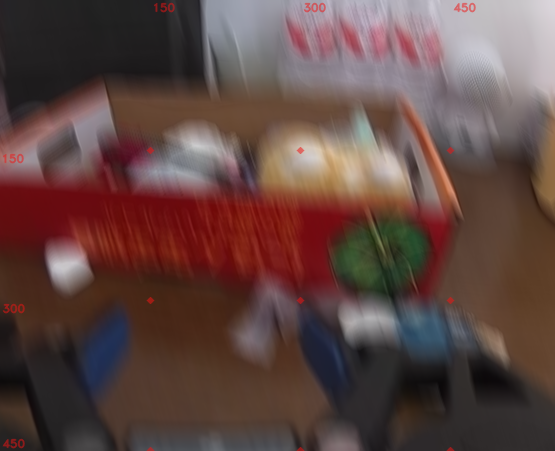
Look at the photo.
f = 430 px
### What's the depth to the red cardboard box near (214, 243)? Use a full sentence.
Along the camera's viewing axis, the red cardboard box near (214, 243) is 25.2cm out.

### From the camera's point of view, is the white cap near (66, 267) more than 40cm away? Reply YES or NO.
NO

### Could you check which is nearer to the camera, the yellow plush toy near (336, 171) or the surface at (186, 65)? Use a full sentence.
In the comparison between the yellow plush toy near (336, 171) and the surface at (186, 65), the closer to the camera is the yellow plush toy near (336, 171).

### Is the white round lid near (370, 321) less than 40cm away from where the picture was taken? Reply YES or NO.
YES

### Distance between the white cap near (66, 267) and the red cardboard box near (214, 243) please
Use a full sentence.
The distance separating the white cap near (66, 267) and the red cardboard box near (214, 243) is roughly 10.3cm.

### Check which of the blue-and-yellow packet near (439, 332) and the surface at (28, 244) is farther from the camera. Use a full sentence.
Of the blue-and-yellow packet near (439, 332) and the surface at (28, 244), the one with the larger depth is the surface at (28, 244).

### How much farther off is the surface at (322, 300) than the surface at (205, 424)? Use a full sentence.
The depth of the surface at (322, 300) exceeds that of the surface at (205, 424) by 6.2cm.

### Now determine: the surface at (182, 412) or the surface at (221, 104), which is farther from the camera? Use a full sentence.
Measured from the camera, the farther of the surface at (182, 412) and the surface at (221, 104) is the surface at (221, 104).

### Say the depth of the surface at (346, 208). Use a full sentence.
The camera's distance to the surface at (346, 208) comes out to 22.6cm.

